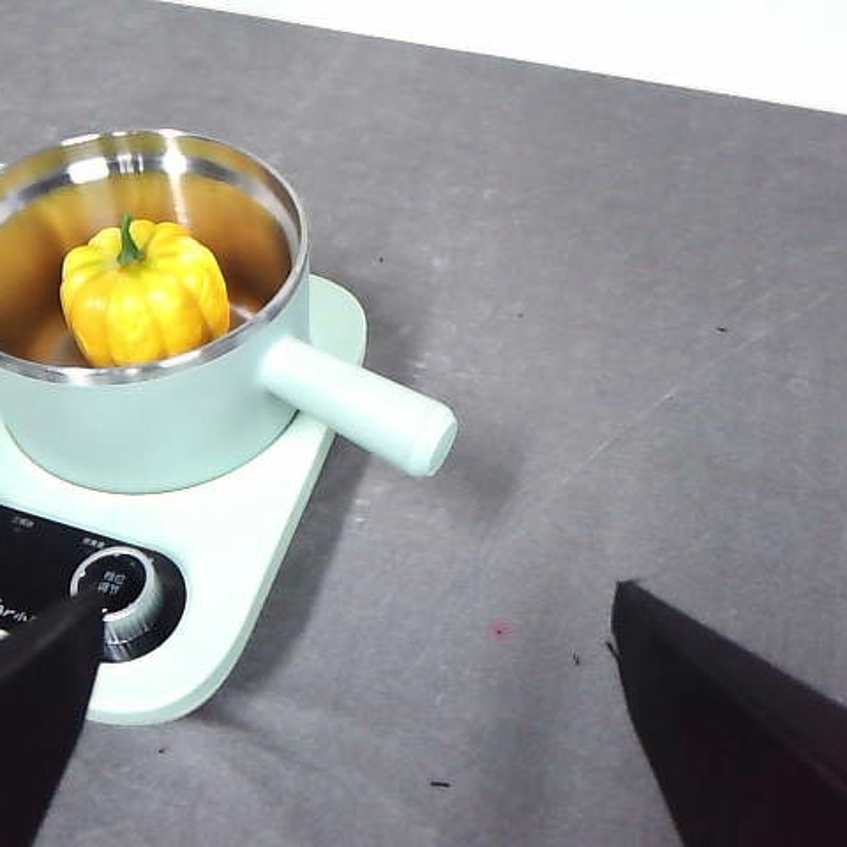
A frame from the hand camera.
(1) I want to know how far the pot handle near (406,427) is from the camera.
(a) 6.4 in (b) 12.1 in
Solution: (b)
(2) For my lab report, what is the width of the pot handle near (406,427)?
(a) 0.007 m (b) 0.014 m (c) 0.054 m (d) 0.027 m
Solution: (d)
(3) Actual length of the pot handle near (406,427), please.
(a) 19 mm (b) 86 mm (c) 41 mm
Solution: (b)
